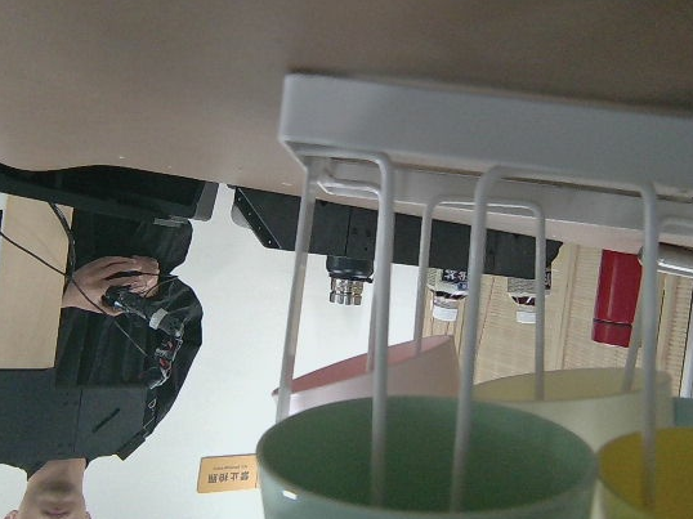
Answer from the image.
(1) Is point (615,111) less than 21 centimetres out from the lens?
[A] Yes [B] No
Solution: [A]
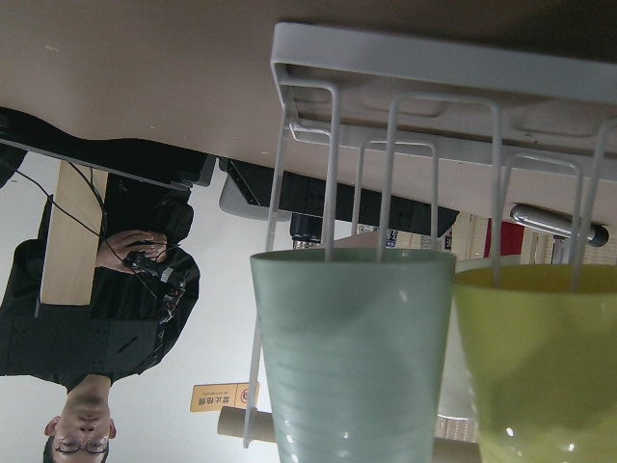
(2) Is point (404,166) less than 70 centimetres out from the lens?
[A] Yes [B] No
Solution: [A]
